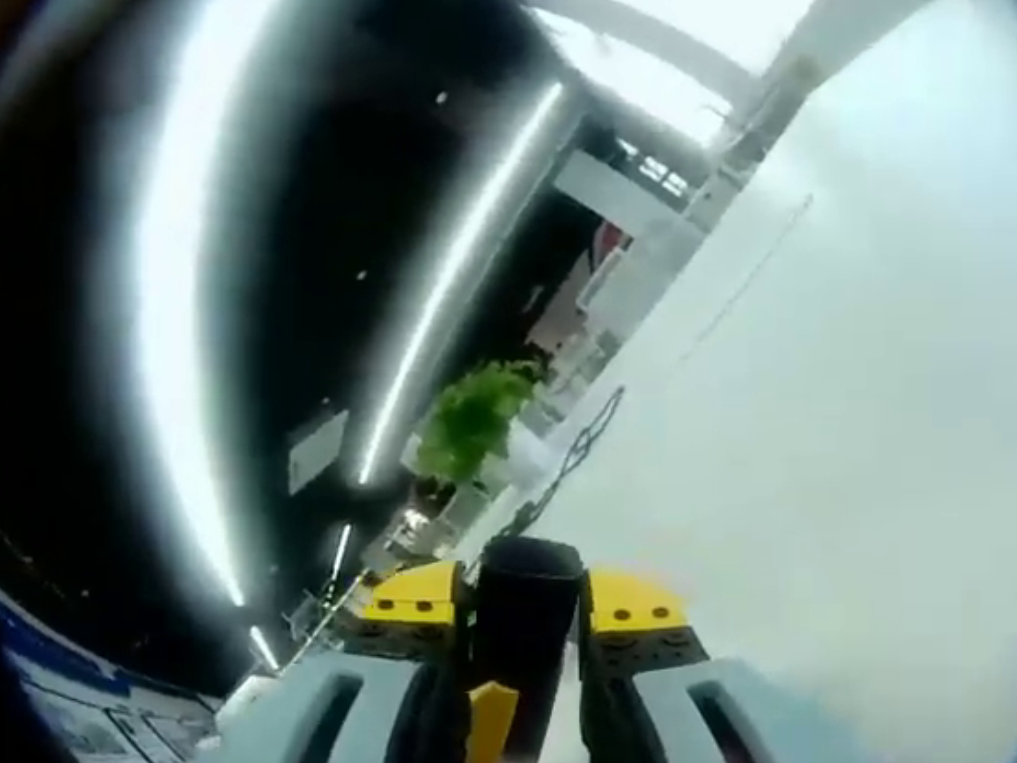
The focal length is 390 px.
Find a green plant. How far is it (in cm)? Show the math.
Pixel: (473, 418)
Edge pixels: (436, 397), (508, 432)
Apparent size = √((508 - 436)² + (432 - 397)²) = 80 px
Physical size ≈ 19.2 cm
Depth = focal length · physical size / apparent size = 390 · 19.2 / 80 = 93.6 cm
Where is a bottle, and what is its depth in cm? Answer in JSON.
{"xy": [521, 655], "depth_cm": 8.7}
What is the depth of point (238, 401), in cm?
224.4
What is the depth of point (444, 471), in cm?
87.5
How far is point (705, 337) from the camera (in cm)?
42.3
